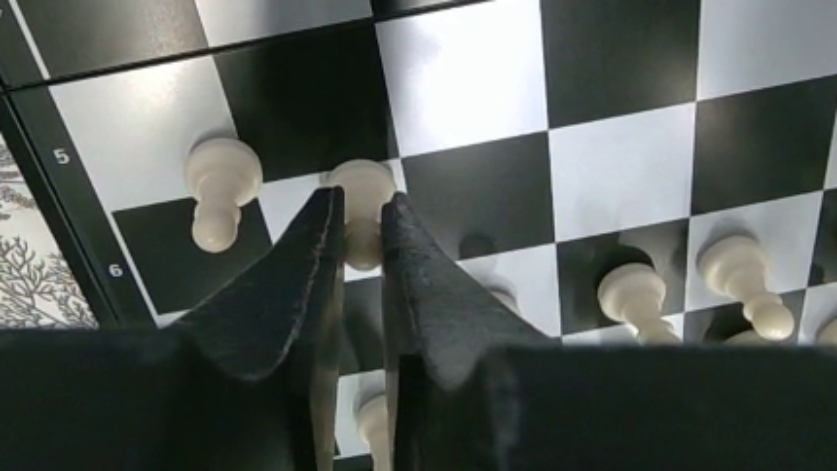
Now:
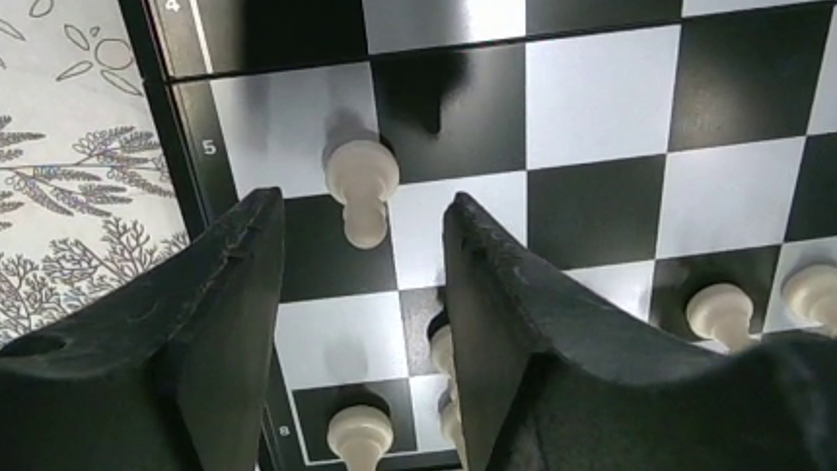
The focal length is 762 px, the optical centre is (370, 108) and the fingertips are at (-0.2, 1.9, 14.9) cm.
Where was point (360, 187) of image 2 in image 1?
[215, 188]
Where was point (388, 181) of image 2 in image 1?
[249, 180]
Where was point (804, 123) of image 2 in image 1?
[692, 88]
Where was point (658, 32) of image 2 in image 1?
[515, 2]
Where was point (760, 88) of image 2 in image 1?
[638, 54]
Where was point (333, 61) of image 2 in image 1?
[176, 56]
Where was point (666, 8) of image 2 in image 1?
out of view
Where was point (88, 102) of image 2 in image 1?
out of view
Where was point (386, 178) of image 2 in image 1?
[246, 176]
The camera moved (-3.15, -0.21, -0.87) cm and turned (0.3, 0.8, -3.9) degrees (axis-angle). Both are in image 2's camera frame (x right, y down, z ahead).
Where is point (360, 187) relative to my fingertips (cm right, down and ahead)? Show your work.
Match in image 1: (215, 188)
Lens distortion: small
With the camera's turn undone = (215, 188) rotated by (-0.3, -0.8, 3.9) degrees = (199, 181)
Disparity in x = 199 - 360 = -161 px
Pixels from centre = 199 - 370 = -171 px
Depth = (focal length * move right - pixels from centre * move ahead) / disparity = (762 * (-3.15) - (-171) * (-0.87)) / (-161) = (-2400.3 - 148.77) / (-161) = -2549.07 / (-161) = 15.8 cm
Right of the camera = (x - centre x) * depth / focal length = (360 - 370) * 15.8 / 762 = -0.2 cm
Down from the camera = (y - centre y) * depth / focal length = (187 - 108) * 15.8 / 762 = 1.6 cm
Offset = (right, down, depth) - fingertips = (-0.2, 1.6, 15.8) - (-0.2, 1.9, 14.9) = (0.0, -0.3, 0.9) cm
Would closing now pinch that exact spot? maybe
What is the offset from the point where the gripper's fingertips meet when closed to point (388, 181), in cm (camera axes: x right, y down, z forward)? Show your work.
Match in image 1: (249, 180)
Lens distortion: small
With the camera's turn undone = (249, 180) rotated by (-0.3, -0.8, 3.9) degrees = (233, 175)
Disparity in x = 233 - 388 = -155 px
Pixels from centre = 233 - 370 = -137 px
Depth = (focal length * move right - pixels from centre * move ahead) / disparity = (762 * (-3.15) - (-137) * (-0.87)) / (-155) = (-2400.3 - 119.19) / (-155) = -2519.49 / (-155) = 16.3 cm
Right of the camera = (x - centre x) * depth / focal length = (388 - 370) * 16.3 / 762 = 0.4 cm
Down from the camera = (y - centre y) * depth / focal length = (181 - 108) * 16.3 / 762 = 1.6 cm
Offset = (right, down, depth) - fingertips = (0.4, 1.6, 16.3) - (-0.2, 1.9, 14.9) = (0.6, -0.3, 1.4) cm
Would closing now pinch that exact spot? maybe
